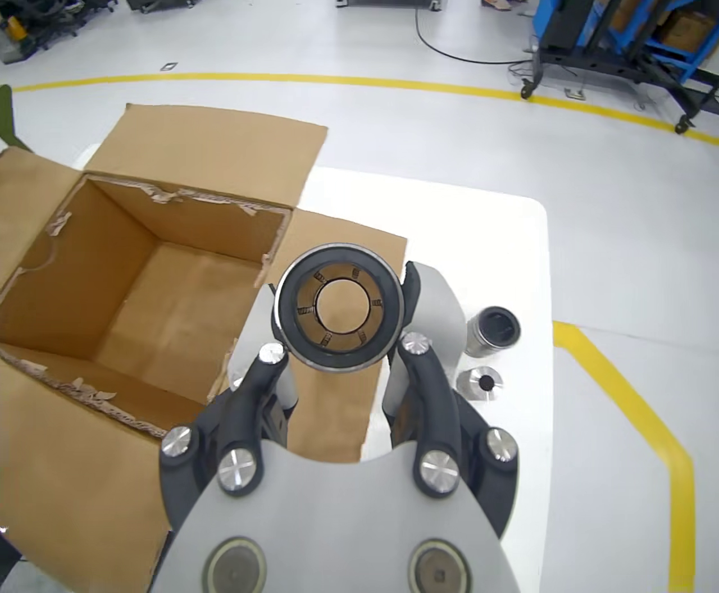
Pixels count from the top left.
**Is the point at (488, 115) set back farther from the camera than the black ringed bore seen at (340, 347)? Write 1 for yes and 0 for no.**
1

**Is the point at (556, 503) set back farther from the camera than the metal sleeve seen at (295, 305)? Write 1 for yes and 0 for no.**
1

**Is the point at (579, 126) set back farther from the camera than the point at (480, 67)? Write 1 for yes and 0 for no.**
0

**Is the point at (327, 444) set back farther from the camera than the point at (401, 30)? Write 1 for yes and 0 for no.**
0

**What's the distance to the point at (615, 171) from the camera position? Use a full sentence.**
Looking through the camera, the point at (615, 171) is about 1.26 m away.

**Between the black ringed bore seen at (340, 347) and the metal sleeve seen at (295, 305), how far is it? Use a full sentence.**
The distance separating the metal sleeve seen at (295, 305) and the black ringed bore seen at (340, 347) is roughly 0.02 m.

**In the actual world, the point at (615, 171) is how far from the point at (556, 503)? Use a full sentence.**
As the crow flies, the point at (615, 171) to the point at (556, 503) is 1.57 m.

